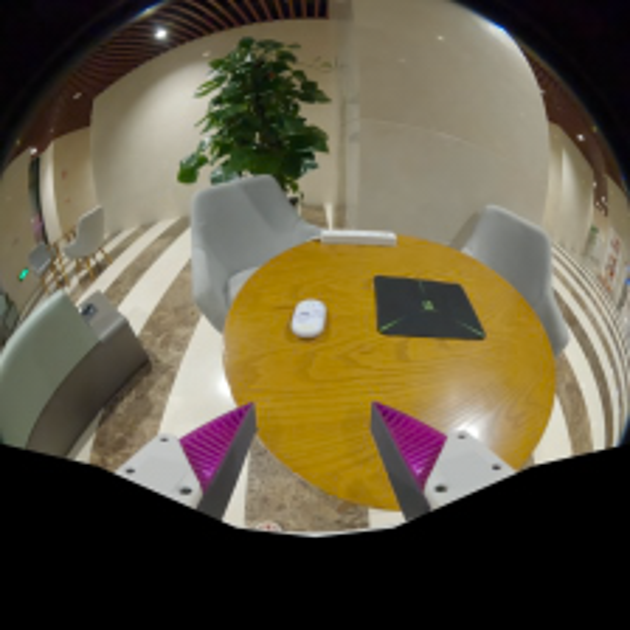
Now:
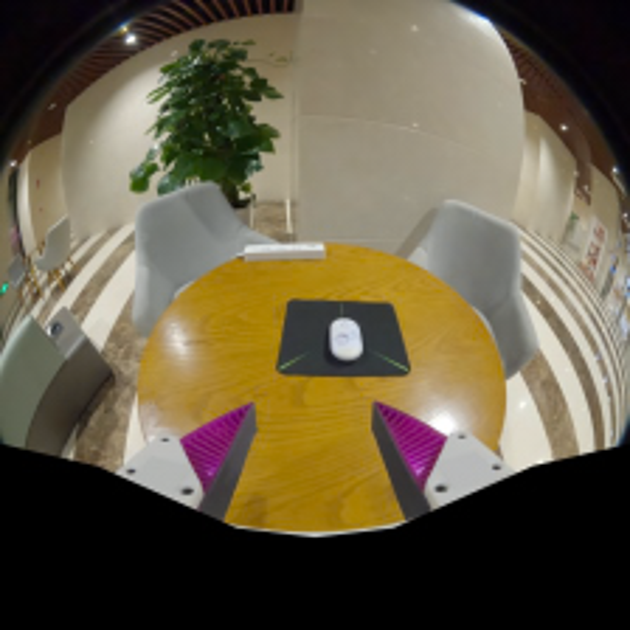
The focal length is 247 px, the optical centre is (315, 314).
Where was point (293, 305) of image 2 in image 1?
[380, 279]
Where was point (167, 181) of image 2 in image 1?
[220, 173]
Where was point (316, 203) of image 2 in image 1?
[373, 201]
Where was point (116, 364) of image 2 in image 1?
[153, 351]
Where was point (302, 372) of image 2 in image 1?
[400, 333]
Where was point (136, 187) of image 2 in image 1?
[183, 178]
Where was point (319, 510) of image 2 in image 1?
hidden
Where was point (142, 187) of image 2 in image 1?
[189, 178]
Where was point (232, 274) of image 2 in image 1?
[312, 253]
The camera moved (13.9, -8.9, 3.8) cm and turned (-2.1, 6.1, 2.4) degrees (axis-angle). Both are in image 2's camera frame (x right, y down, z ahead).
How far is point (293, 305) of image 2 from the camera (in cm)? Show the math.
In image 1: (380, 279)
Lens distortion: small
Without the rotation = (380, 279) rotated by (2.1, -6.1, -2.4) degrees = (351, 268)
Shift in x = 351 - 293 = 58 px
Pixels from centre = 351 - 315 = 36 px
Depth = (focal length · move right - pixels from centre · move ahead) / shift = (247 · 13.9 - 36 · 3.8) / 58 = (3433.3 - 136.8) / 58 = 3296.5 / 58 = 56.8 cm
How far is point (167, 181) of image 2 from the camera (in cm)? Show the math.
In image 1: (220, 173)
Lens distortion: too large to triangulate
Estimated depth ≈ 108.4 cm
